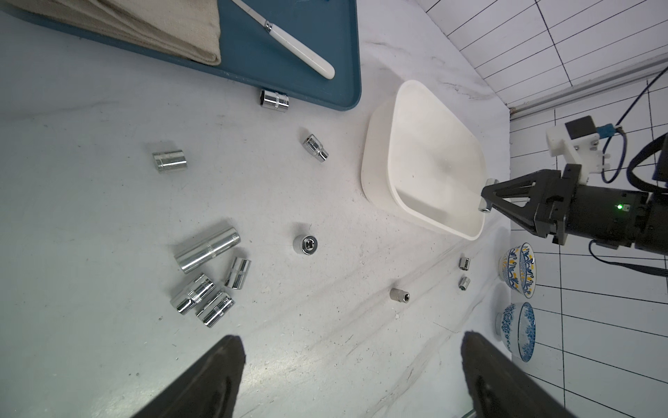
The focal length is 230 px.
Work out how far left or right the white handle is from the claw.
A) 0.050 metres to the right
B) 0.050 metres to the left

B

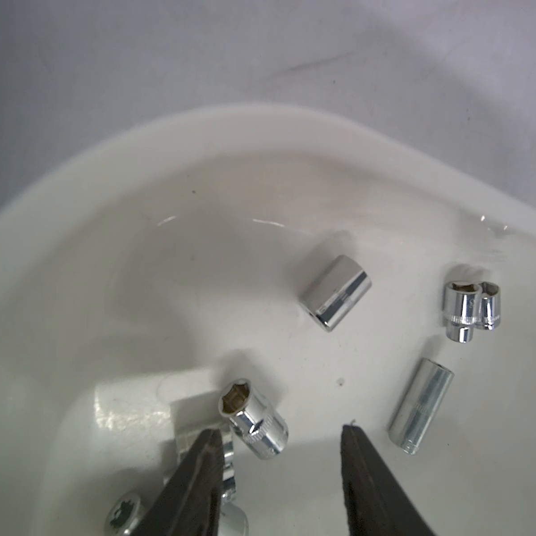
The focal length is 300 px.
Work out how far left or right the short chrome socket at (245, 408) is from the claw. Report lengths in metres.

0.009 metres to the left

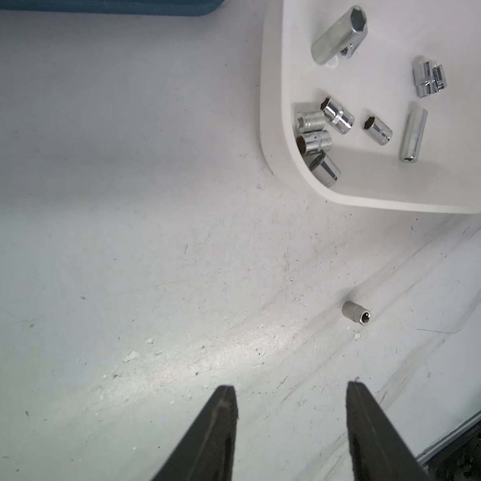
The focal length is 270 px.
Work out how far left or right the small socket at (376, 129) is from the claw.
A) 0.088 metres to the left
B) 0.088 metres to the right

B

